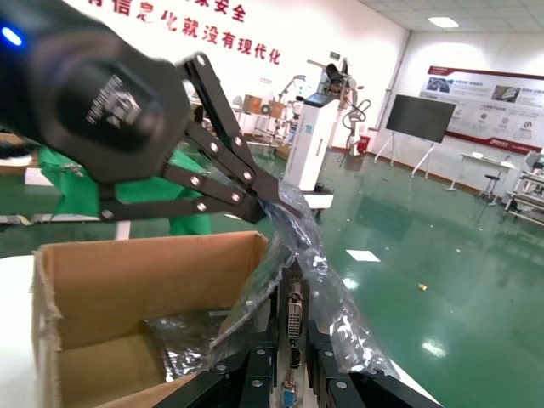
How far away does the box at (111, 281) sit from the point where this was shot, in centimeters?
about 45.2 centimeters
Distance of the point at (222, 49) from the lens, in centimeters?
about 556.8 centimeters
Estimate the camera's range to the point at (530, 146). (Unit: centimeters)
about 579.4 centimeters
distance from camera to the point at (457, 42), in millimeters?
about 6611 millimeters
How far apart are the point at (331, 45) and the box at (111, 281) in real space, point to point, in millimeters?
about 7154 millimeters
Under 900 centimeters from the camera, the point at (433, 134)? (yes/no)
yes
